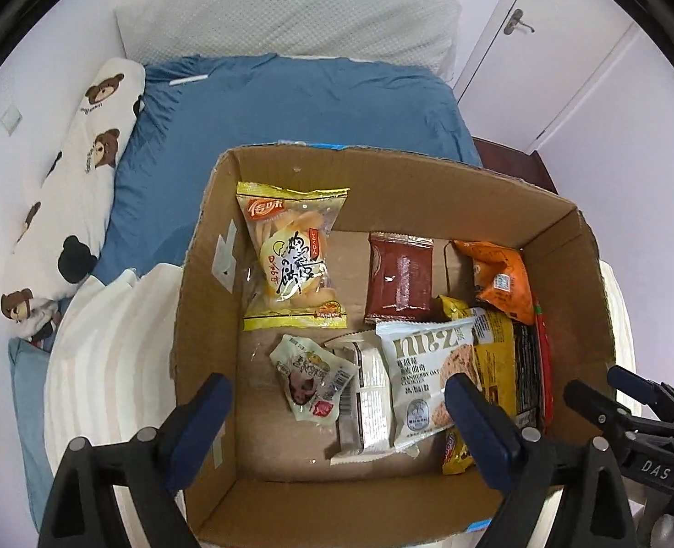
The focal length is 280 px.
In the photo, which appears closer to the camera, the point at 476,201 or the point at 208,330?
the point at 208,330

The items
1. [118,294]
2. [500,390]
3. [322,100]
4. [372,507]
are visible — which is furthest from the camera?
[322,100]

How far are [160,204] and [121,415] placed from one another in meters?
0.65

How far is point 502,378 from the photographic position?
0.20m

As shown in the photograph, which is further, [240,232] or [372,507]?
[240,232]

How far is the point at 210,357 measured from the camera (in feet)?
0.54

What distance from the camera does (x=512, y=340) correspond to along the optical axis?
213 mm

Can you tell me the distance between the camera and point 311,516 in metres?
0.13

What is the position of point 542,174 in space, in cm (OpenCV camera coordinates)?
(154.2, -78.6, 161.5)

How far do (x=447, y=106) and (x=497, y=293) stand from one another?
3.339 feet

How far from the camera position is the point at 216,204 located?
0.17m

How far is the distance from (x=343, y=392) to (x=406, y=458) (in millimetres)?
88

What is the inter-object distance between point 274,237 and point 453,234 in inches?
7.03

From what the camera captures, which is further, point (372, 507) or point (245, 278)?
point (245, 278)

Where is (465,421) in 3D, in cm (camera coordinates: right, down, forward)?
(4.6, 5.2, 8.2)

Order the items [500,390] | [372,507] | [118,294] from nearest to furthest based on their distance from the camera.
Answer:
[372,507] → [500,390] → [118,294]

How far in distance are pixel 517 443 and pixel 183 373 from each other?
0.502ft

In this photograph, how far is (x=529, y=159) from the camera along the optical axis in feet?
5.48

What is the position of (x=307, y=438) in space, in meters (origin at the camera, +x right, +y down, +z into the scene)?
(-0.025, 0.134, 0.202)

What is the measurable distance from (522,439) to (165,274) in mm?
347

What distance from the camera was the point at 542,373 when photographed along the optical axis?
196mm

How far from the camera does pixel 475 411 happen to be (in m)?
0.08

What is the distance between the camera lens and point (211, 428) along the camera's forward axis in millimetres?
81
